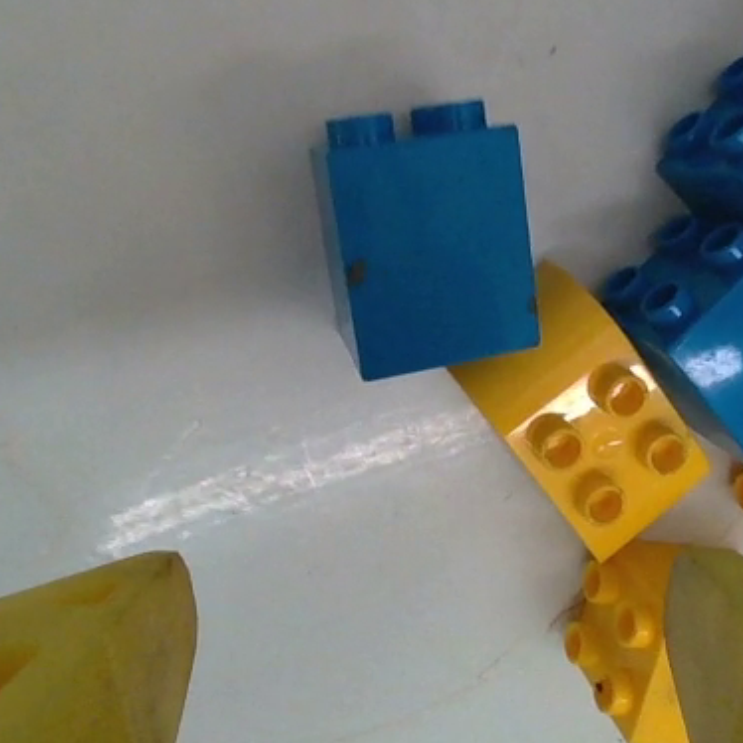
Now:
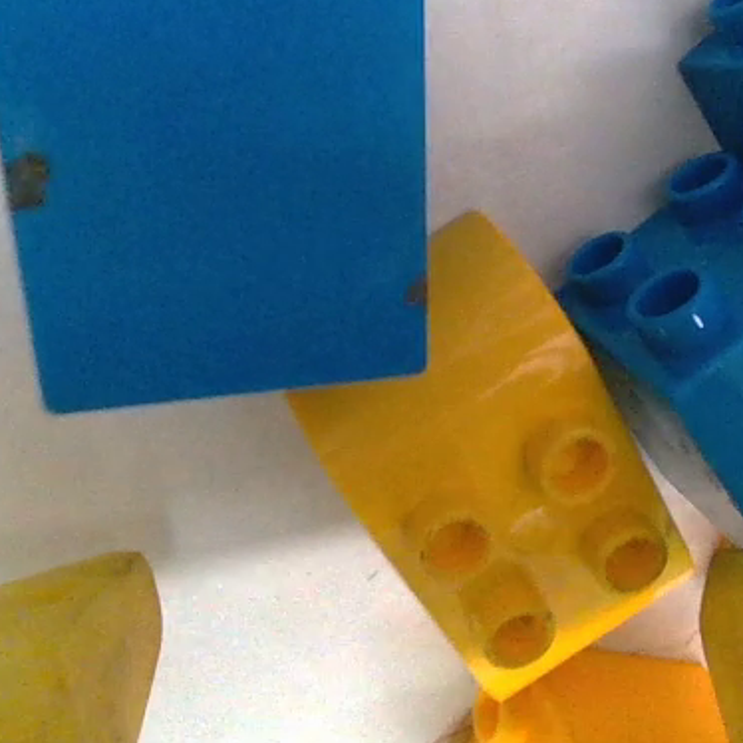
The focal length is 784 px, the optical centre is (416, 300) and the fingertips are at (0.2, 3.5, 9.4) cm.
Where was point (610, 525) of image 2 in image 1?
[651, 433]
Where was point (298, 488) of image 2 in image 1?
[465, 423]
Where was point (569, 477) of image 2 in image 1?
[623, 406]
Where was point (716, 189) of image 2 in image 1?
[685, 236]
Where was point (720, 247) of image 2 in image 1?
[688, 268]
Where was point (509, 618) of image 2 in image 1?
[598, 497]
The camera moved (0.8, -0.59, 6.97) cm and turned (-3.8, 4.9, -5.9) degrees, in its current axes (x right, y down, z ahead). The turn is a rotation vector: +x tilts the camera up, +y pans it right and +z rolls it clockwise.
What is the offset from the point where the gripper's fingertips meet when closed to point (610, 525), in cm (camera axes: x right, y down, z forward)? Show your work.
Same point in image 1: (651, 433)
Lens distortion: small
Corrected for the turn = (651, 433) rotated by (3.8, -4.9, 5.9) degrees = (566, 397)
Shift in y = 397 - 525 = -128 px
Pixels from centre = 397 - 300 = 97 px
Depth = (focal length * move down - pixels from centre * move ahead) / shift = (784 * (-0.59) - 97 * 6.97) / (-128) = (-462.56 - 676.09) / (-128) = -1138.65 / (-128) = 8.9 cm
Right of the camera = (x - centre x) * depth / focal length = (610 - 416) * 8.9 / 784 = 2.2 cm
Down from the camera = (y - centre y) * depth / focal length = (525 - 300) * 8.9 / 784 = 2.6 cm
From the fingertips = (right, down, depth) - fingertips = (2.2, 2.6, 8.9) - (0.2, 3.5, 9.4) = (2.0, -0.9, -0.5) cm
Between the fingers? maybe
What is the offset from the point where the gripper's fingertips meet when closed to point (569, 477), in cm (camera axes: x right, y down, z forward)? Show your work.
Same point in image 1: (623, 406)
Lens distortion: small
Corrected for the turn = (623, 406) rotated by (3.8, -4.9, 5.9) degrees = (543, 369)
Shift in y = 369 - 477 = -108 px
Pixels from centre = 369 - 300 = 69 px
Depth = (focal length * move down - pixels from centre * move ahead) / shift = (784 * (-0.59) - 69 * 6.97) / (-108) = (-462.56 - 480.93) / (-108) = -943.49 / (-108) = 8.7 cm
Right of the camera = (x - centre x) * depth / focal length = (569 - 416) * 8.7 / 784 = 1.7 cm
Down from the camera = (y - centre y) * depth / focal length = (477 - 300) * 8.7 / 784 = 2.0 cm
From the fingertips = (right, down, depth) - fingertips = (1.7, 2.0, 8.7) - (0.2, 3.5, 9.4) = (1.5, -1.5, -0.7) cm
Between the fingers? maybe
